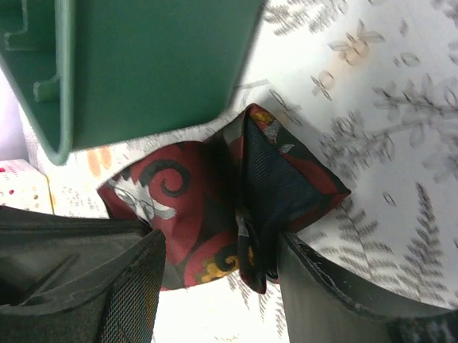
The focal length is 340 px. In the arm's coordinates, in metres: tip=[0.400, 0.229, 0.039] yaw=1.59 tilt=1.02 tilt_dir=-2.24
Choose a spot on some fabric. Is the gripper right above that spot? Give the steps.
Fabric: pixel (228, 190)
Where the gripper would land: (225, 235)
Gap right in the image: about -0.009 m
Gap up in the image: about 0.017 m
Image right, in the arm's axes = (cos(yaw), sin(yaw)) = (cos(1.59), sin(1.59)) = (-0.019, 1.000)
Image up, in the arm's axes = (-sin(yaw), cos(yaw)) = (-1.000, -0.019)
Move = gap right * image right + gap up * image up = -0.009 * (-0.019, 1.000) + 0.017 * (-1.000, -0.019) = (-0.017, -0.009) m
Target = tip + move = (0.400, 0.229) + (-0.017, -0.009) = (0.383, 0.220) m
Distance to move = sqrt((-0.017)^2 + (-0.009)^2) = 0.019 m
Lined up (within 0.02 m)? 0.019 < 0.02, so yes
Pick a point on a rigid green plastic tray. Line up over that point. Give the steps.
Rigid green plastic tray: pixel (122, 67)
Where the gripper would land: (225, 235)
Gap right in the image: about -0.013 m
Gap up in the image: about 0.069 m
Image right, in the arm's axes = (cos(yaw), sin(yaw)) = (cos(1.59), sin(1.59)) = (-0.019, 1.000)
Image up, in the arm's axes = (-sin(yaw), cos(yaw)) = (-1.000, -0.019)
Move = gap right * image right + gap up * image up = -0.013 * (-0.019, 1.000) + 0.069 * (-1.000, -0.019) = (-0.069, -0.014) m
Target = tip + move = (0.400, 0.229) + (-0.069, -0.014) = (0.331, 0.215) m
Distance to move = sqrt((-0.069)^2 + (-0.014)^2) = 0.070 m
Lined up to begin with (within 0.02 m)? 0.070 >= 0.02, so no
